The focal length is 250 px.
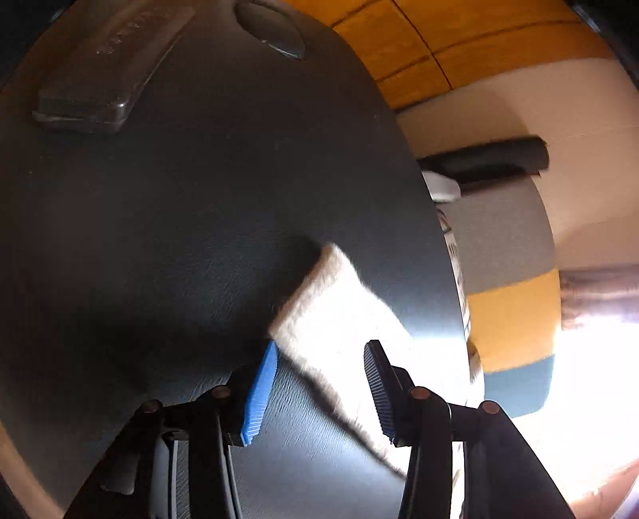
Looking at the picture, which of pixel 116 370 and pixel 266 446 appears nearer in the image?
pixel 116 370

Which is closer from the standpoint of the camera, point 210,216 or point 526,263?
point 210,216

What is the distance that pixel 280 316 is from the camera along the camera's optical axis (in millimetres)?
137

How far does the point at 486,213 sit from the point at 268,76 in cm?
90.1

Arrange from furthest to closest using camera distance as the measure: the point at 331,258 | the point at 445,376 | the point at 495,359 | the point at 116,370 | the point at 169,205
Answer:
the point at 495,359 > the point at 445,376 > the point at 331,258 > the point at 169,205 > the point at 116,370

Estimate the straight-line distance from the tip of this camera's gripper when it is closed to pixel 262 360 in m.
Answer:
0.04

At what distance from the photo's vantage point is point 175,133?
10.3 cm

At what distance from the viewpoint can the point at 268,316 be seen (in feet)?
0.43

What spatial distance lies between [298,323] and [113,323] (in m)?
0.10

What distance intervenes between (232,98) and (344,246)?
0.14 metres

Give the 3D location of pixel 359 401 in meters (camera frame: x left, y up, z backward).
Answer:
(-0.031, -0.093, -0.170)

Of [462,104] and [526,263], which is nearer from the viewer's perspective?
[526,263]

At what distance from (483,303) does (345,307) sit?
906 millimetres

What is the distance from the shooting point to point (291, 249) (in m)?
0.15

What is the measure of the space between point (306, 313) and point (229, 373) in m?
0.06

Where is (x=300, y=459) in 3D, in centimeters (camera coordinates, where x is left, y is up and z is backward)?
(1.2, -11.5, -12.6)

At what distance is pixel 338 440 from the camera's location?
0.15m

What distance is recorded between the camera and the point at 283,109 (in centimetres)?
16.8

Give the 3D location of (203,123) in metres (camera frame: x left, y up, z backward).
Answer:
(0.071, 0.096, -0.116)

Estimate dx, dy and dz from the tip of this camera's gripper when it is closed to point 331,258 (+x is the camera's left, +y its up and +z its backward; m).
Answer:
(-0.009, 0.049, -0.041)

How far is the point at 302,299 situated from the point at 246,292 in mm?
38

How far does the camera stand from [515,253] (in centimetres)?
71.8

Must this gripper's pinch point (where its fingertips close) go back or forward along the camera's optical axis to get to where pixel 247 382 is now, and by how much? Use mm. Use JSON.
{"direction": "back", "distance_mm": 49}

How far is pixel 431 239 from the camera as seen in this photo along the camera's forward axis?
360mm

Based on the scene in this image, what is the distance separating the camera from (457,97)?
82.5 cm

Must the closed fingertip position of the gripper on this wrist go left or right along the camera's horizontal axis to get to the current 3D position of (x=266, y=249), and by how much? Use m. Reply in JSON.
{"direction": "left", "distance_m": 0.030}

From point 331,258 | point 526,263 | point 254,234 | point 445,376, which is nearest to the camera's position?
point 254,234
